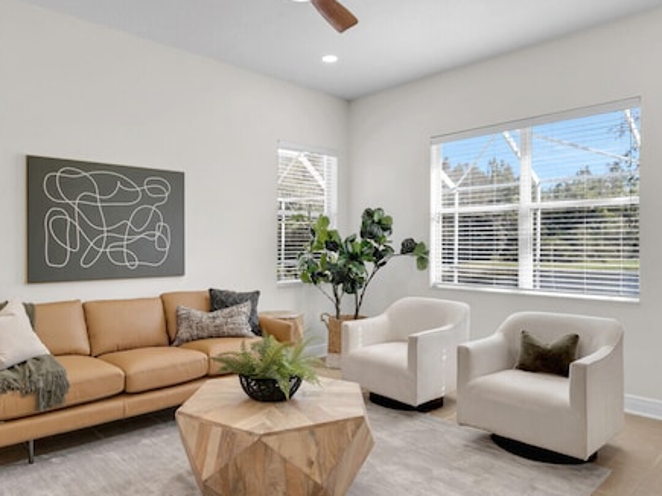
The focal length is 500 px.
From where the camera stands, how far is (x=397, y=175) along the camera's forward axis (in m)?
5.65

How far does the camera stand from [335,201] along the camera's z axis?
19.9 feet

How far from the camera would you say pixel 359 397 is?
2.73 meters

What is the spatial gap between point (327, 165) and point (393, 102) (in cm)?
105

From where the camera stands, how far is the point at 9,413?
9.31 ft

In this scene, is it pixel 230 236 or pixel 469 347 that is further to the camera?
pixel 230 236

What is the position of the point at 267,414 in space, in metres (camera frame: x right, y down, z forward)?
(-0.31, 0.80, 2.43)

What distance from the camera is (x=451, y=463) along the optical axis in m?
3.00

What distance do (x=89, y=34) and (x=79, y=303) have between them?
85.1 inches

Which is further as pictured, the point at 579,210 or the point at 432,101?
the point at 432,101

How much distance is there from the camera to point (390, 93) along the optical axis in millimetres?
5711

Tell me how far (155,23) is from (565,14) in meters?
3.23

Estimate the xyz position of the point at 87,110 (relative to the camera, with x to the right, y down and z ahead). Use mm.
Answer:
(-1969, -1114, 4016)

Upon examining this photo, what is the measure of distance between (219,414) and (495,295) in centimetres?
319

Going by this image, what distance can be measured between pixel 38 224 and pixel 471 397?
334cm

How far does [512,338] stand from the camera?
363cm

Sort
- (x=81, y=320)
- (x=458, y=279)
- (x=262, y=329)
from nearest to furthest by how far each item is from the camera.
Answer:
(x=81, y=320) < (x=262, y=329) < (x=458, y=279)

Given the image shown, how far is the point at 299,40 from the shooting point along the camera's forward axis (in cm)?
437

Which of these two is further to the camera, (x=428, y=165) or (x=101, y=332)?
(x=428, y=165)

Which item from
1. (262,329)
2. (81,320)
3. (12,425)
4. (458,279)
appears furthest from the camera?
(458,279)

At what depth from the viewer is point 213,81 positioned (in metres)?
4.85

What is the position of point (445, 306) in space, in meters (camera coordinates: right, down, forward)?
(0.96, 0.49, 4.26)

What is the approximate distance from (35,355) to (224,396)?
51.3 inches
